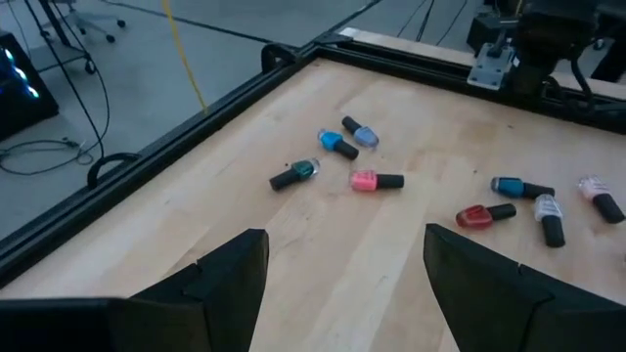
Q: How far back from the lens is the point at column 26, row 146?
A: Somewhere near 177.3 cm.
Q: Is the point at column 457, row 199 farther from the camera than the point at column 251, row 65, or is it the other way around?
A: That would be the point at column 251, row 65.
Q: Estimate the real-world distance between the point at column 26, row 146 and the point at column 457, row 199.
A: About 229.3 cm.
